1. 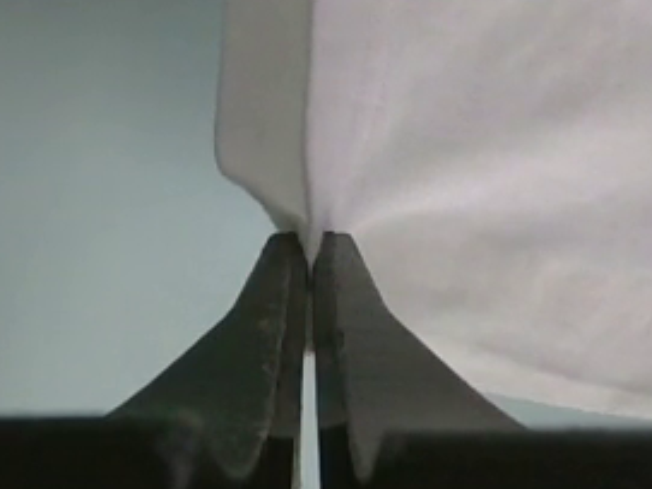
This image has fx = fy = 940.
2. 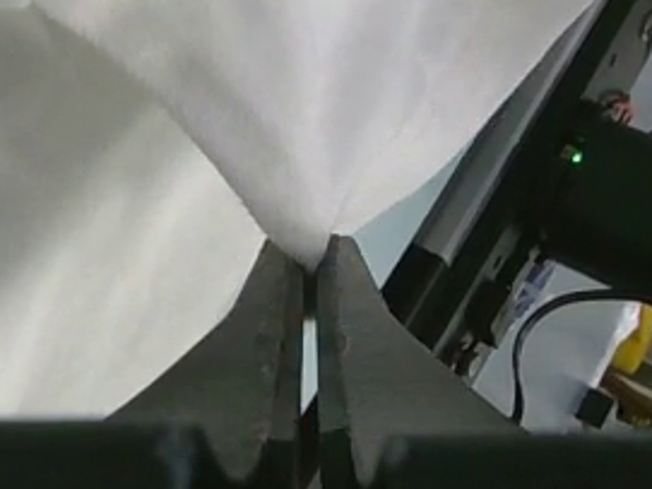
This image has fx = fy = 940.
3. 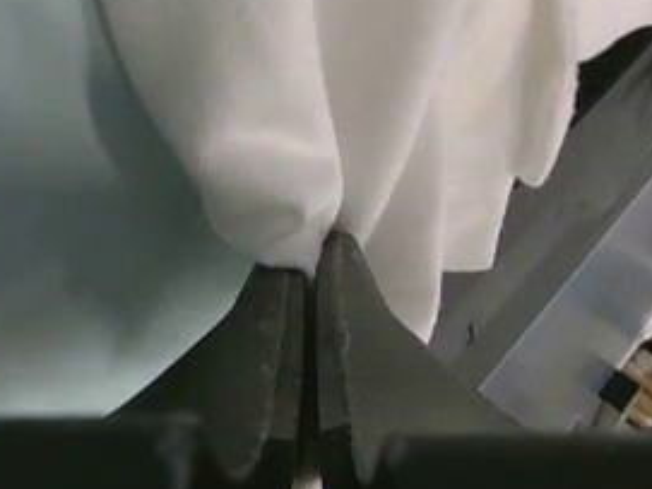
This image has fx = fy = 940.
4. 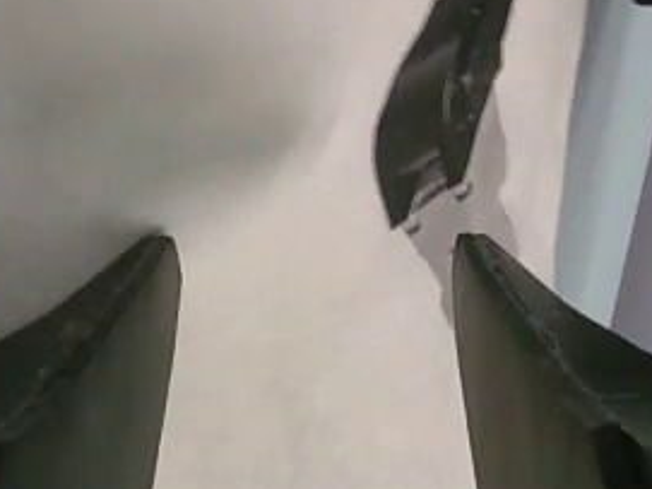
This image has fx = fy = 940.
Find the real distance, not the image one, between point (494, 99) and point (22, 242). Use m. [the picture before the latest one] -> 0.103 m
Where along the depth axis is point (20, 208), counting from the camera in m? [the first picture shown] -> 0.195 m
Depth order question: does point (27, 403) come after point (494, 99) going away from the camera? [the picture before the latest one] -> nope
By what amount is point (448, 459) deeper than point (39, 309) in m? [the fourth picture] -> 0.135 m
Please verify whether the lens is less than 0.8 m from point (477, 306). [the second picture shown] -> yep
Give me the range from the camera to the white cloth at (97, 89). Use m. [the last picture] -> 0.119 m
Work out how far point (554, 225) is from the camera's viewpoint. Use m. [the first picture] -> 0.230 m
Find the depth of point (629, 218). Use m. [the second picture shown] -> 0.351 m
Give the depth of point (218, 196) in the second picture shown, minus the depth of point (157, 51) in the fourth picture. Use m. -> 0.060 m
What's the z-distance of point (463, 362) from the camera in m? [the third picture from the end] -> 0.363 m
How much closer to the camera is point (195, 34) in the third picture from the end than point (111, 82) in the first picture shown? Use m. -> 0.056 m
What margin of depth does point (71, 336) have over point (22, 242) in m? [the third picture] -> 0.020 m
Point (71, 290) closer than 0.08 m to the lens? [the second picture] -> nope
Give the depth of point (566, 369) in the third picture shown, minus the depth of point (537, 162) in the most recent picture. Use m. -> 0.283 m
